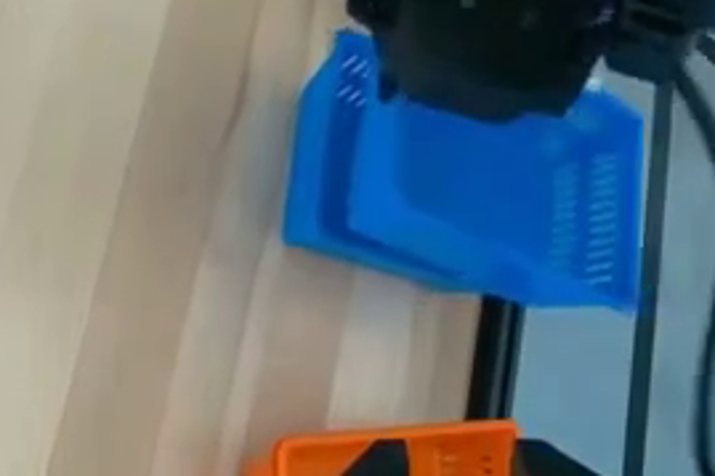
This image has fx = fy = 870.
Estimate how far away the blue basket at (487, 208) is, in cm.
48.6
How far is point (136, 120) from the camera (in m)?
0.431
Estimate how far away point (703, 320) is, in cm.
212.2
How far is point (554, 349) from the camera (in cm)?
179.6
